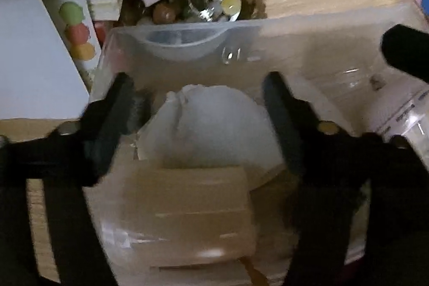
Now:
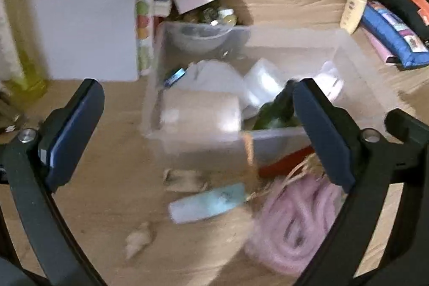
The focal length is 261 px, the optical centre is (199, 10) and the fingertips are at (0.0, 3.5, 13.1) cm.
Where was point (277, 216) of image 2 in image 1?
out of view
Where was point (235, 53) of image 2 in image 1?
[245, 52]
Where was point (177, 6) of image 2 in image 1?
out of view
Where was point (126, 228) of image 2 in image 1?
out of view
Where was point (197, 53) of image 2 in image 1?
[183, 63]
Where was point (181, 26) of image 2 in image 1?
[148, 31]
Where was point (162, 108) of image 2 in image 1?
[102, 222]
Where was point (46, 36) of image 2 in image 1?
out of view
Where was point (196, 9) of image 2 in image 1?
out of view
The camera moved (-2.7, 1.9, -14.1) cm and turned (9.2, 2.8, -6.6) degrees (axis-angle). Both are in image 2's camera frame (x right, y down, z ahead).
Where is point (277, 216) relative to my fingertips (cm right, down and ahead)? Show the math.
Same point in image 1: out of view, so can't triangulate
Estimated depth: about 14.9 cm
Right of the camera: about 6.0 cm
Down from the camera: about 16.0 cm
From the fingertips = (right, down, depth) - fingertips = (6.0, 16.0, 14.9) - (0.0, 3.5, 13.1) = (6.0, 12.5, 1.8) cm
Would the fingertips close on that exact spot? no
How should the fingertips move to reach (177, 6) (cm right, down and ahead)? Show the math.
Same point in image 1: out of view, so can't triangulate
Estimated depth: about 34.2 cm
Right of the camera = (x - centre x) * depth / focal length = (177 - 199) * 34.2 / 261 = -2.9 cm
Down from the camera = (y - centre y) * depth / focal length = (6 - 10) * 34.2 / 261 = -0.5 cm
From the fingertips = (right, down, depth) - fingertips = (-2.9, -0.5, 34.2) - (0.0, 3.5, 13.1) = (-2.9, -4.0, 21.1) cm
Would the fingertips close on that exact spot? no
